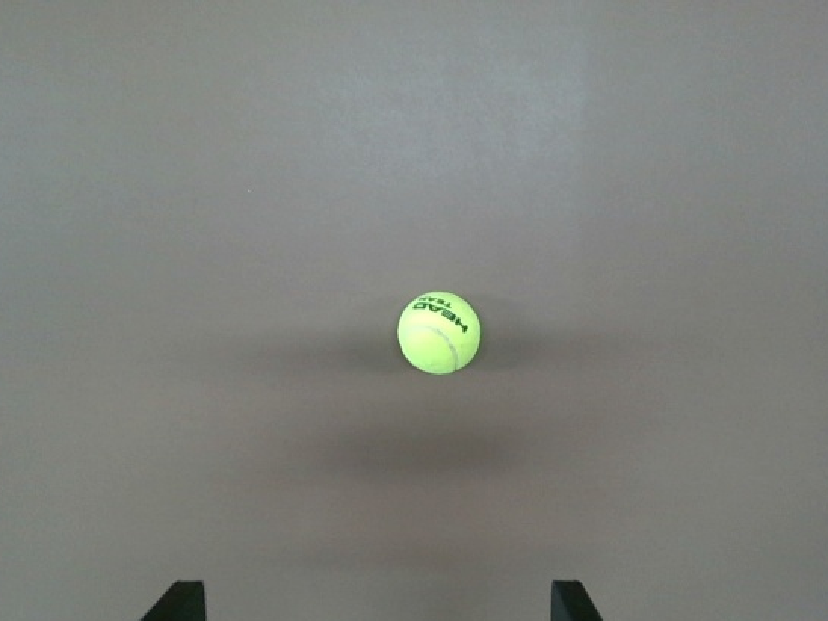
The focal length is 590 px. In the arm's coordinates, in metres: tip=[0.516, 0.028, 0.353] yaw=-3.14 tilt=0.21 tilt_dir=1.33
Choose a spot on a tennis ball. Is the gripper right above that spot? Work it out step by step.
Tennis ball: pixel (437, 324)
Where the gripper would land: (422, 339)
Error right in the image ≈ 0.011 m
Error up in the image ≈ 0.012 m
Image right, in the arm's axes = (cos(yaw), sin(yaw)) = (cos(-3.14), sin(-3.14)) = (-1.000, -0.002)
Image up, in the arm's axes = (-sin(yaw), cos(yaw)) = (0.002, -1.000)
Move = error right * image right + error up * image up = 0.011 * (-1.000, -0.002) + 0.012 * (0.002, -1.000) = (-0.011, -0.012) m
Target = tip + move = (0.516, 0.028) + (-0.011, -0.012) = (0.505, 0.016) m
Distance to move = sqrt((-0.011)^2 + (-0.012)^2) = 0.016 m
Lined up (within 0.02 m)? 0.016 < 0.02, so yes
